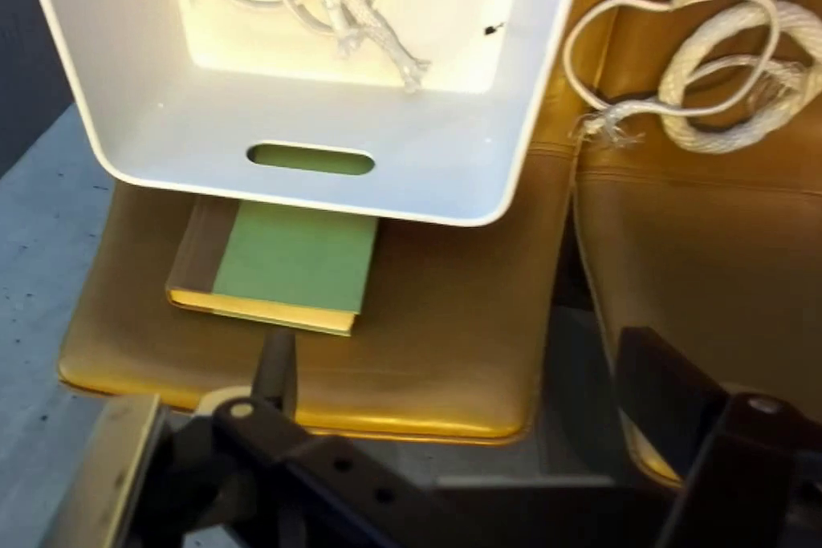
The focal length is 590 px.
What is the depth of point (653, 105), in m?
0.47
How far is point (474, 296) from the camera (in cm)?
45.7
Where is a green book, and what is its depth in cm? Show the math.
Position in the image: (273, 261)
Edges: (179, 245), (366, 277)
Apparent span = sqrt((366 - 179)^2 + (277 - 245)^2) = 190 px
Physical span ≈ 14.6 cm
Distance from the camera = focal length * physical span / apparent span = 590 * 14.6 / 190 = 45.3 cm
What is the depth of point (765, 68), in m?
0.45
